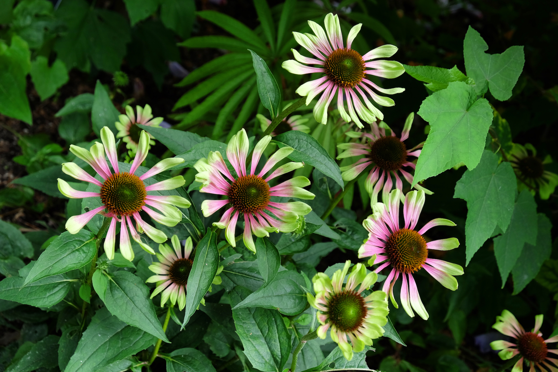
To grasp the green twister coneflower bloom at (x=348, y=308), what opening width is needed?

6.0 cm.

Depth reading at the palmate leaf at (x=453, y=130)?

45.7 cm.

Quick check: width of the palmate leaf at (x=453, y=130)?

5.6 cm.

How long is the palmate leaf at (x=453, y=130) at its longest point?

9.0 cm.

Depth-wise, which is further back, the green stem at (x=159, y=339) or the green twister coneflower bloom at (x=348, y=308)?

The green stem.

